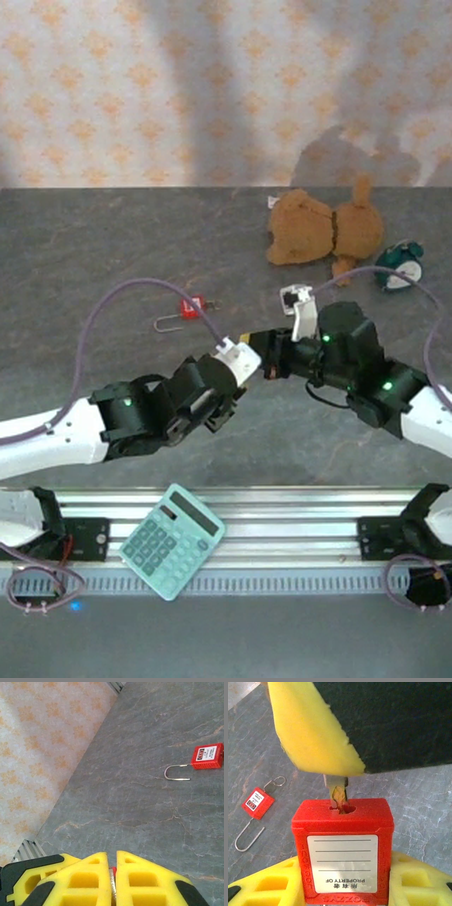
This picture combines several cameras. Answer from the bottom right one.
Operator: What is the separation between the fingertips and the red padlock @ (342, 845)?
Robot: About 2.9cm.
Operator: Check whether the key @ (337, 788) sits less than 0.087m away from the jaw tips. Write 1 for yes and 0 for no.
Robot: 1
